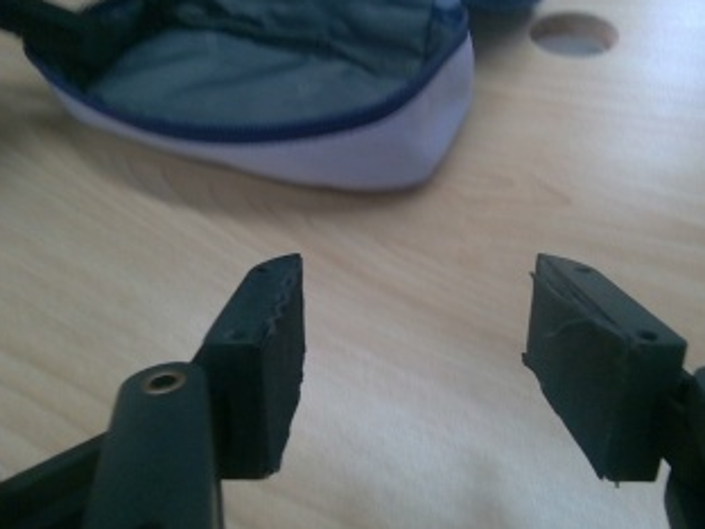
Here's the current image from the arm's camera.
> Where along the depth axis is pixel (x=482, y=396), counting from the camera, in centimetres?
16.0 centimetres
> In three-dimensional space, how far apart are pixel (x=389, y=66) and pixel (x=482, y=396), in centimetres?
17.9 centimetres
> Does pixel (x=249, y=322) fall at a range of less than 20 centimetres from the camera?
Yes
